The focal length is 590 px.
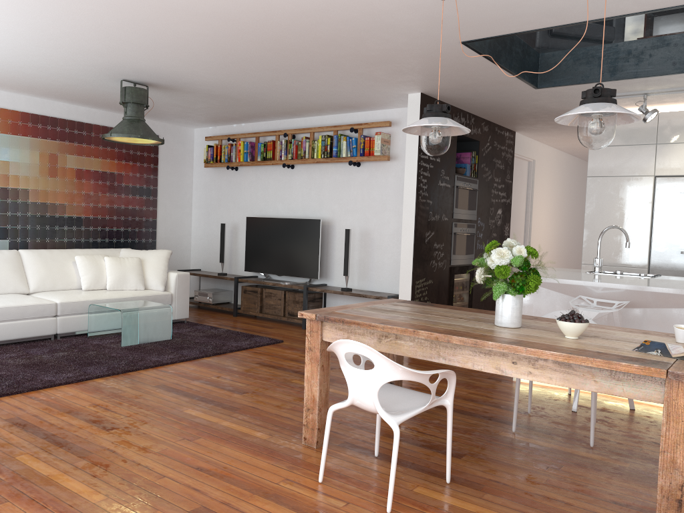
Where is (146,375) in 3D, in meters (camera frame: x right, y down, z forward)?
(-1.49, 0.91, 4.53)

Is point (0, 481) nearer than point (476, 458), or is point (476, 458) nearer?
point (0, 481)

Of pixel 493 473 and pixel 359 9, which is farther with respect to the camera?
pixel 359 9

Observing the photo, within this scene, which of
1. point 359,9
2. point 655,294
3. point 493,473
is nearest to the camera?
point 493,473

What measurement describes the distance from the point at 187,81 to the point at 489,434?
4130 millimetres

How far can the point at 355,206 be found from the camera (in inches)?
268

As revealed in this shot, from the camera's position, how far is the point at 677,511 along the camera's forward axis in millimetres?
2164

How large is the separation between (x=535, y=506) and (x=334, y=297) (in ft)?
14.8

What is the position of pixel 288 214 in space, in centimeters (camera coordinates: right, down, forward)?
(-66, -52, 742)

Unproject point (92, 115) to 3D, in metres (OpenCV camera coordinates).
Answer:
(-3.05, -1.72, 7.24)

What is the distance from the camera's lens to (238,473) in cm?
284

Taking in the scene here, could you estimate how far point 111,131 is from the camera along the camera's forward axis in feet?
18.2

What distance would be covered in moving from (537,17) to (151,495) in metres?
3.34

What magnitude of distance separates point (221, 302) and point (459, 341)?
5.68 m

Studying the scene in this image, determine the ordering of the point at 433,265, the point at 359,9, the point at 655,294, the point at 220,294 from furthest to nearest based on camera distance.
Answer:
the point at 220,294, the point at 433,265, the point at 655,294, the point at 359,9

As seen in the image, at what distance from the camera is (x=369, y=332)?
299 centimetres

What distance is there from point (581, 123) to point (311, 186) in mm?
4714

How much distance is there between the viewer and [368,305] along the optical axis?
3.56 meters

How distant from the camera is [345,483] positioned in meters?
2.78

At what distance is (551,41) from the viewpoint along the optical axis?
4.93 m

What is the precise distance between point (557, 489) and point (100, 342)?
4.30 m

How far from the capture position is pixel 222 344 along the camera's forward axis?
5.69 metres

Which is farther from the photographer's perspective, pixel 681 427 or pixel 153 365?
pixel 153 365
